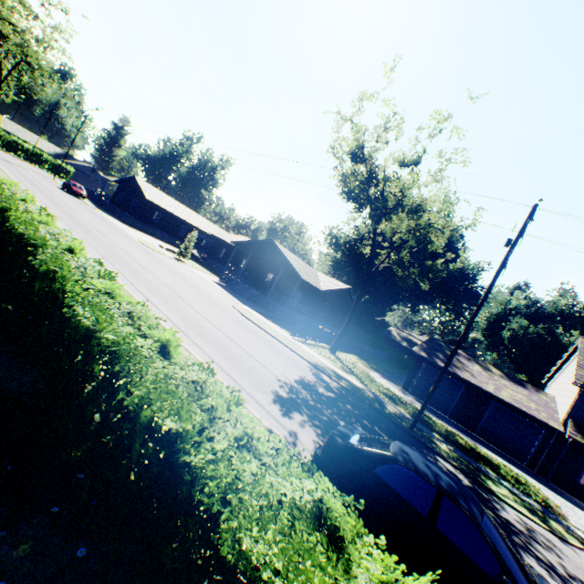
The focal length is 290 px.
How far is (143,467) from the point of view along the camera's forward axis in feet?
9.69

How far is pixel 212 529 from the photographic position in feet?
8.02

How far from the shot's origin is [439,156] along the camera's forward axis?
18.2m

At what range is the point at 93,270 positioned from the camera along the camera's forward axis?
18.8ft

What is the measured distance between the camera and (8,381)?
15.0ft

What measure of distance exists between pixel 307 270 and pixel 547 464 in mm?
25536

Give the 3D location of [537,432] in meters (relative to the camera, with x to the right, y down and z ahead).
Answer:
(17.75, 10.15, 21.16)

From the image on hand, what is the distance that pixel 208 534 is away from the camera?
94.6 inches

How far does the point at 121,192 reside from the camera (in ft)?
154

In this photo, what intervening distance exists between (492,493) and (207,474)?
1377 cm

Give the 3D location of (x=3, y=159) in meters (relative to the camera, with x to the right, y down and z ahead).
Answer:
(-36.94, -16.98, 37.34)

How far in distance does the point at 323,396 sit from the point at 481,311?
6629cm

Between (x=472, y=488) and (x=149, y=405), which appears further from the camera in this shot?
(x=472, y=488)

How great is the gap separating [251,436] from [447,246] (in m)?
51.6

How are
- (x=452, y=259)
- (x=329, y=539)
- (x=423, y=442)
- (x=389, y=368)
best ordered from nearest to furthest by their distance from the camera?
(x=329, y=539)
(x=423, y=442)
(x=389, y=368)
(x=452, y=259)

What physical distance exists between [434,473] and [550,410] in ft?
80.1

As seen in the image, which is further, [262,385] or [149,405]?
[262,385]

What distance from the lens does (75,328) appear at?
4238 millimetres

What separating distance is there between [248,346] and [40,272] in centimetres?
894

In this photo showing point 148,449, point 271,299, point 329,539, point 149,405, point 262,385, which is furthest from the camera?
point 271,299

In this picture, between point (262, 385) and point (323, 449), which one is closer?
point (323, 449)

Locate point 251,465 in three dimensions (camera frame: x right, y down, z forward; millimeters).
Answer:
(-404, 1728, 2902)

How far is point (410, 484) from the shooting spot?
5129 mm
